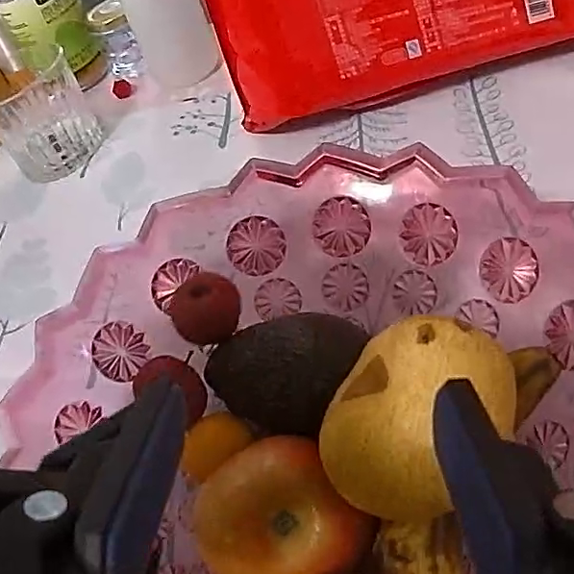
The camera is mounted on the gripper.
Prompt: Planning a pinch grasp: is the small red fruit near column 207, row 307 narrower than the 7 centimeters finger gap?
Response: Yep.

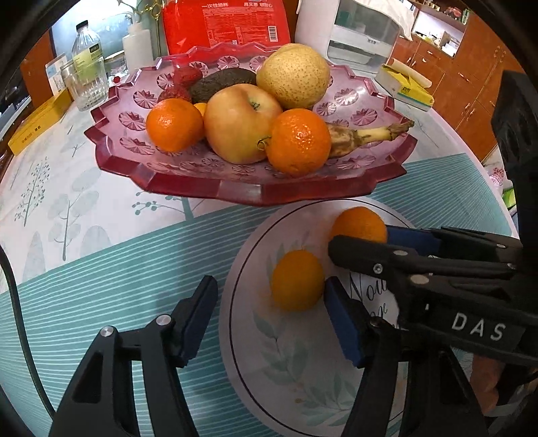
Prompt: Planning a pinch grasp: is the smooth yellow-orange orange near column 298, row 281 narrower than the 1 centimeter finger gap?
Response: Nope.

